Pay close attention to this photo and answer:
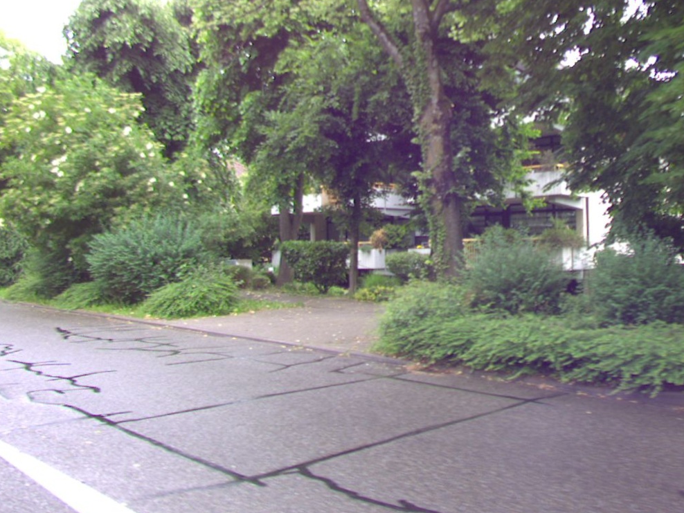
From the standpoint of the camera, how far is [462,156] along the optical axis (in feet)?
35.1

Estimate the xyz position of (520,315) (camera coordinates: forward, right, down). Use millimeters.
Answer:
(9028, 2377, 775)

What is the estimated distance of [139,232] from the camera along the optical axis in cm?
1707

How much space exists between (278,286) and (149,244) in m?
6.10

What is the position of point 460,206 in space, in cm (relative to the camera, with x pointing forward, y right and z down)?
(1095, 190, -78)

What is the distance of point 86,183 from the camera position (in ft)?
58.1

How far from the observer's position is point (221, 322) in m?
14.4

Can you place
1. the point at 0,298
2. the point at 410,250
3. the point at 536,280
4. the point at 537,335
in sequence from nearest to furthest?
the point at 537,335 → the point at 536,280 → the point at 0,298 → the point at 410,250

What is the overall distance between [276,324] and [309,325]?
27.6 inches

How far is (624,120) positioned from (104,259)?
1196cm

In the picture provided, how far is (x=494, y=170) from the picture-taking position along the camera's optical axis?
17.5 m

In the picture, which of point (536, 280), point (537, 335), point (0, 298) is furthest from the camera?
point (0, 298)

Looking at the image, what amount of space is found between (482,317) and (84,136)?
13261 mm

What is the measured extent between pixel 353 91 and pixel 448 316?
33.6ft

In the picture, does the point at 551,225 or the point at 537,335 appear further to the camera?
the point at 551,225

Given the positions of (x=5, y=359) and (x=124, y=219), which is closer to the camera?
(x=5, y=359)

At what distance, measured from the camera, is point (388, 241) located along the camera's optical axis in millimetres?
32203

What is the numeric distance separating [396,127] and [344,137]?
5.63 feet

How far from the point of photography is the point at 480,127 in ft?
64.5

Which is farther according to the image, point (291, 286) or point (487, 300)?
point (291, 286)

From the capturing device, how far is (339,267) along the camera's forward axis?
19772 mm

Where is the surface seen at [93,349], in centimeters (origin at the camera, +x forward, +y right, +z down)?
(1096, -359, 132)

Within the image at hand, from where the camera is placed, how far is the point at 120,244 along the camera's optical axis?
17.0 m
